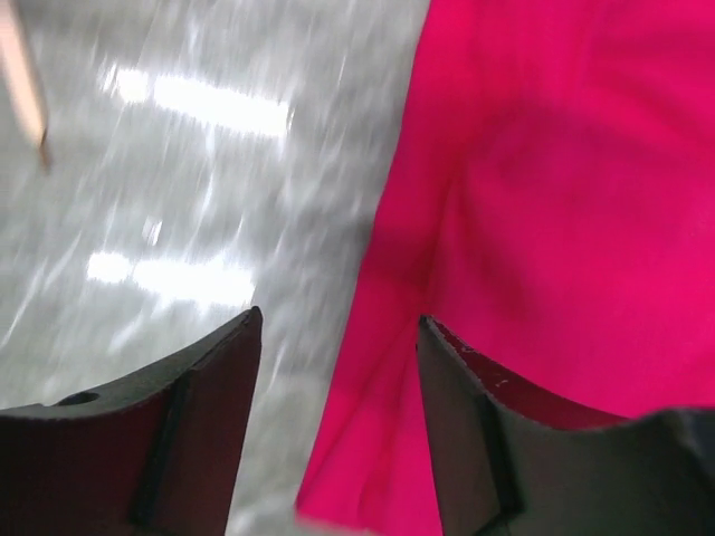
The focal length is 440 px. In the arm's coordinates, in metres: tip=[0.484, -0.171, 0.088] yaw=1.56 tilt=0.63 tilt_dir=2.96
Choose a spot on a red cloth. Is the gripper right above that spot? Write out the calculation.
Red cloth: pixel (544, 220)
Spot straight below the gripper: (327, 269)
Gap right in the image ≈ 0.101 m
Gap up in the image ≈ 0.026 m
Image right, in the arm's axes = (cos(yaw), sin(yaw)) = (cos(1.56), sin(1.56)) = (0.011, 1.000)
Image up, in the arm's axes = (-sin(yaw), cos(yaw)) = (-1.000, 0.011)
Move = gap right * image right + gap up * image up = 0.101 * (0.011, 1.000) + 0.026 * (-1.000, 0.011) = (-0.025, 0.101) m
Target = tip + move = (0.484, -0.171) + (-0.025, 0.101) = (0.459, -0.070) m
Length of the move = sqrt((-0.025)^2 + 0.101^2) = 0.104 m
Lined up (within 0.02 m)? 0.104 >= 0.02, so no
